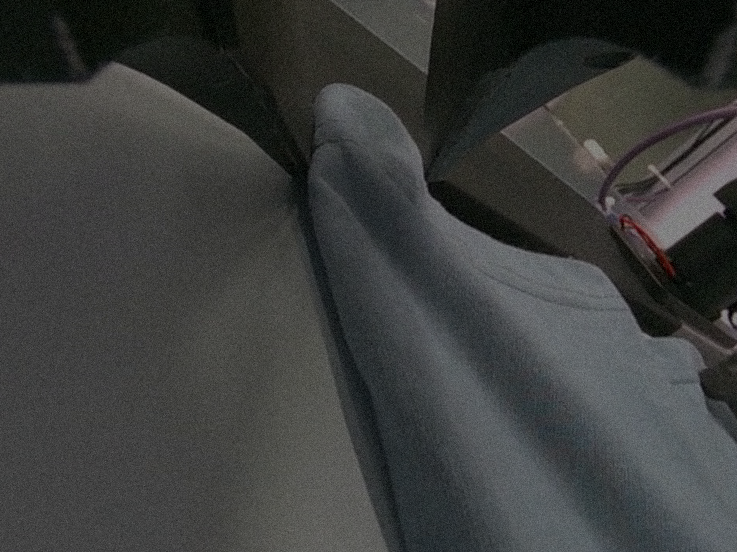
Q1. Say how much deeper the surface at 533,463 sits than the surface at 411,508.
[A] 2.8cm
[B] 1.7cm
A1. [A]

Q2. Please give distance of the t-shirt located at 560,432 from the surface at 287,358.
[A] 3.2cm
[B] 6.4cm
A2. [B]

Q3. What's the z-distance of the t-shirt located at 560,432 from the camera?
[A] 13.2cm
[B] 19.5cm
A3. [A]

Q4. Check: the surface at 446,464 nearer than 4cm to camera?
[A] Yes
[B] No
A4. [B]

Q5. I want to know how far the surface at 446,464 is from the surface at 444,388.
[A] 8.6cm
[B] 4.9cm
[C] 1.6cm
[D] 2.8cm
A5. [C]

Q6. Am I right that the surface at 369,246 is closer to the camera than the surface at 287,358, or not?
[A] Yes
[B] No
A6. [B]

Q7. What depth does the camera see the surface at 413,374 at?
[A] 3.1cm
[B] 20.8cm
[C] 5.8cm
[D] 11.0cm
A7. [D]

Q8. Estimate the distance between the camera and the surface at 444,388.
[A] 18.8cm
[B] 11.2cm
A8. [B]

